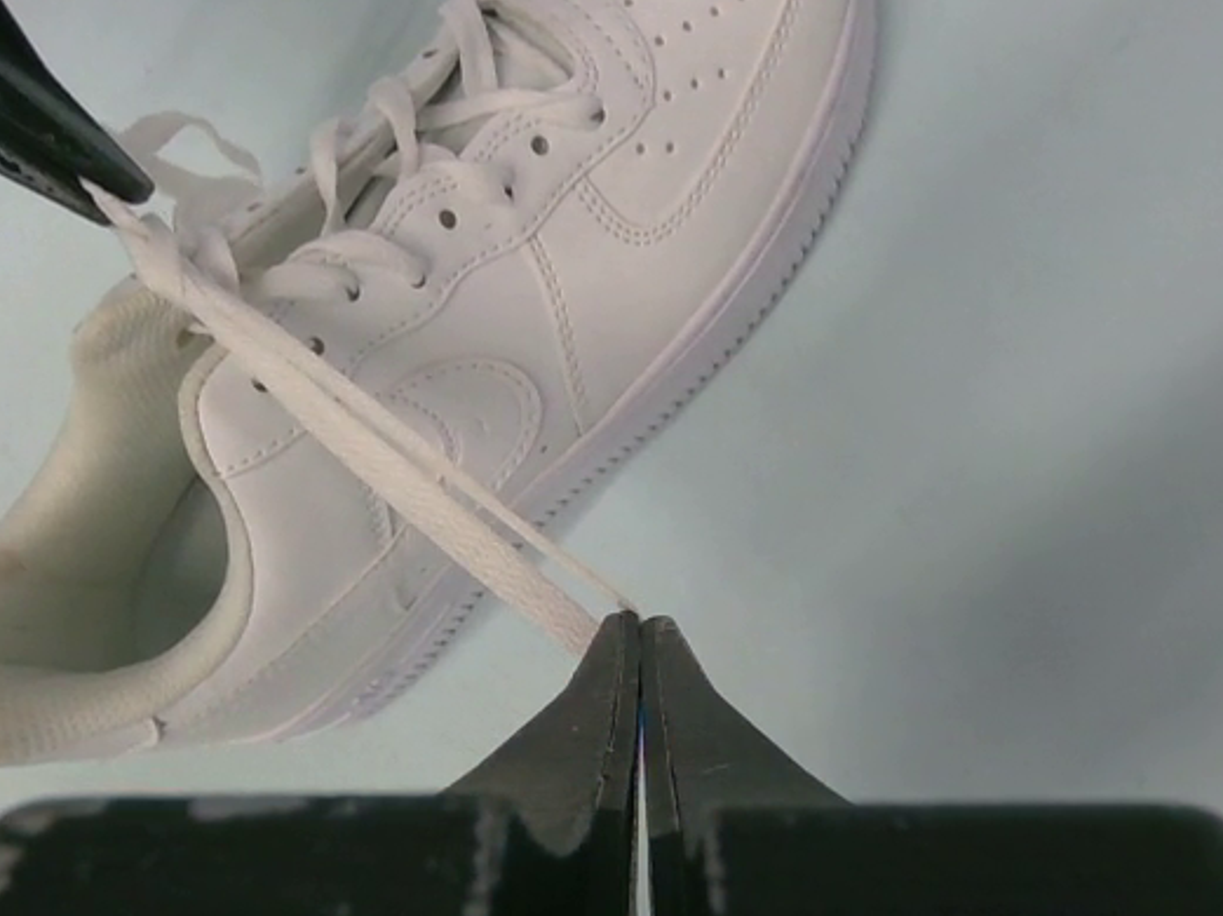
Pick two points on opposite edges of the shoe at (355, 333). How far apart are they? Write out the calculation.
Real size ≈ 13.3 cm
Edges: (104, 208), (617, 464)
Size in the image = √((617 - 104)² + (464 - 208)²) = 573 px
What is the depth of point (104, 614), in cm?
23.6
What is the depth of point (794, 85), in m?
0.211
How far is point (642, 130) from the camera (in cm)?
20.0
